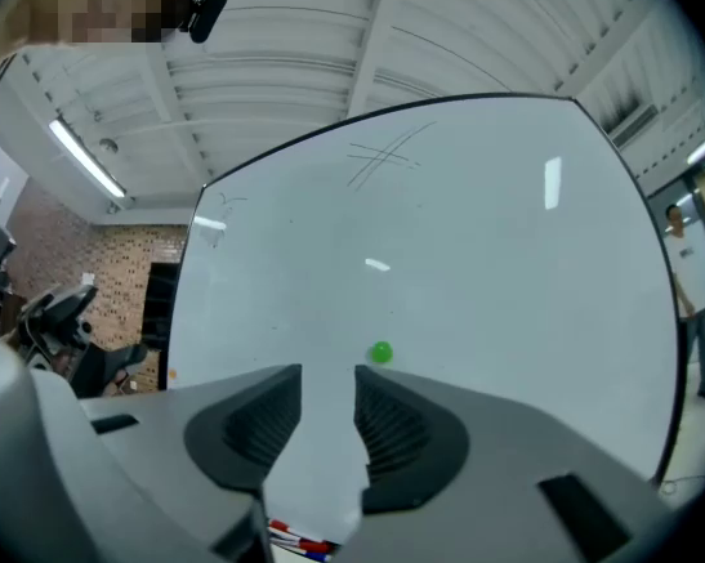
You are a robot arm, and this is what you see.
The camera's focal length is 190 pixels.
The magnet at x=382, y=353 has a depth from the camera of 268 mm.
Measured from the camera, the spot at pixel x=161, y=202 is 1938 mm away.
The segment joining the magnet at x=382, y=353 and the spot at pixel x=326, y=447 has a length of 176 mm.
